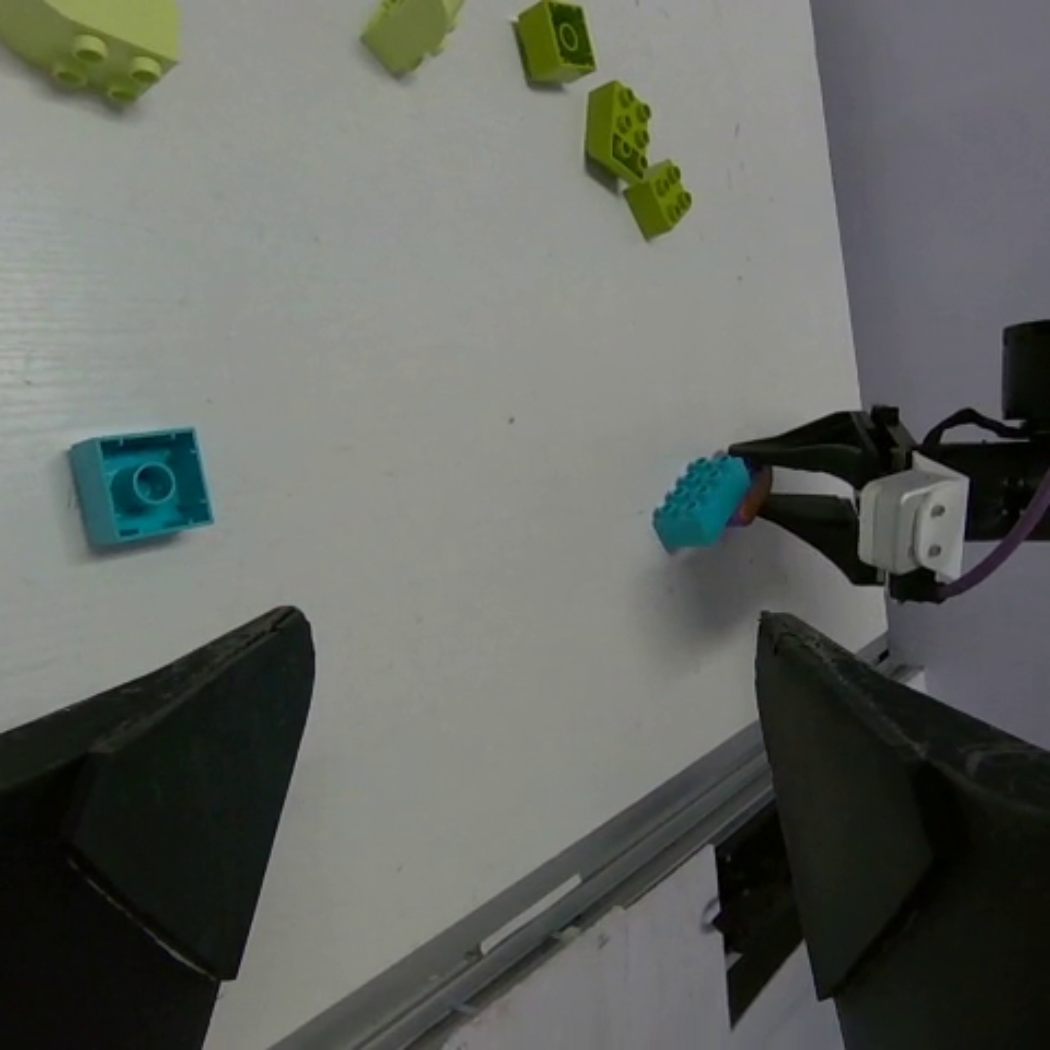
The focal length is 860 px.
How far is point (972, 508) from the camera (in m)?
0.46
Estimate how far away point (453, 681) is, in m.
0.38
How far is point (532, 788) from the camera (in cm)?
41.6
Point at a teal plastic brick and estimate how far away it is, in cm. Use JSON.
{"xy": [143, 482], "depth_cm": 27.2}
